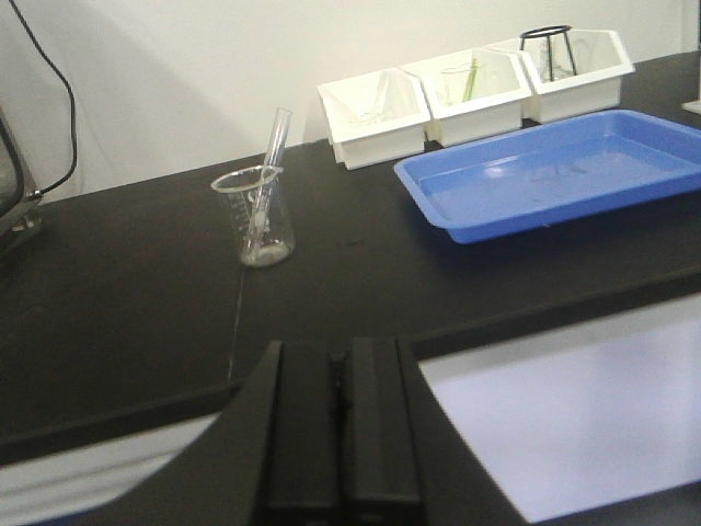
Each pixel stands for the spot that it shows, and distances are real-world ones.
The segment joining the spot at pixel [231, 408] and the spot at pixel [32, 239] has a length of 94 cm.
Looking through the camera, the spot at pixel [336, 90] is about 102 cm away.
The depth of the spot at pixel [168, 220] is 83 cm.
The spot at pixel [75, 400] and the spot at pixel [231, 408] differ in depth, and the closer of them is the spot at pixel [231, 408].
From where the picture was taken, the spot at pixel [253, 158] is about 109 cm away.
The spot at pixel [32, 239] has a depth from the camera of 89 cm.
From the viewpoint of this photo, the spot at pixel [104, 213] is 94 cm away.
